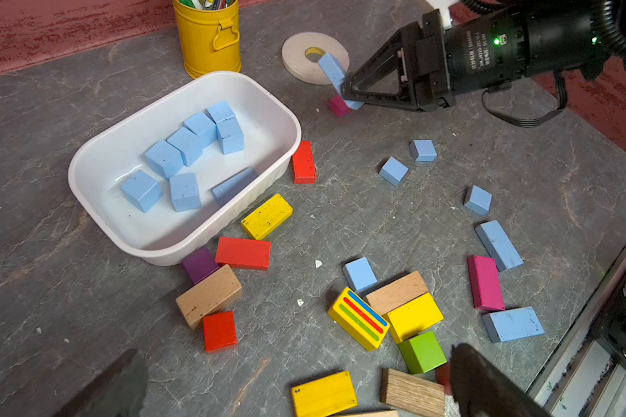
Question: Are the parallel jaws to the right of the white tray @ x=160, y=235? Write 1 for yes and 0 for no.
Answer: 1

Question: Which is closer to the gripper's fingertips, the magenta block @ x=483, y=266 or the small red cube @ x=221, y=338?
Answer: small red cube

